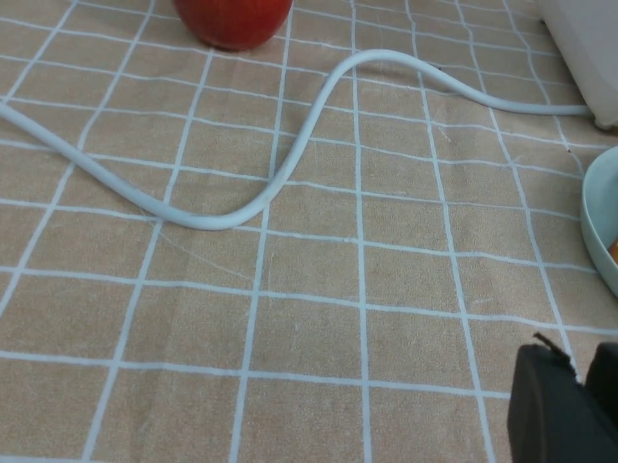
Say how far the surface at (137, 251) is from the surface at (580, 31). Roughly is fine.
approx 35 centimeters

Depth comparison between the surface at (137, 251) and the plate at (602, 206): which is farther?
It would be the plate at (602, 206).

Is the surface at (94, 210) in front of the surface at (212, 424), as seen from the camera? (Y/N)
N

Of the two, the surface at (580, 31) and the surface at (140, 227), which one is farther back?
Farther: the surface at (580, 31)

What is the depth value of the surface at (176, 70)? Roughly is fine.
The surface at (176, 70) sits about 36 centimeters away.

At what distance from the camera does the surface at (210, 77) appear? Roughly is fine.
36 centimeters or so.

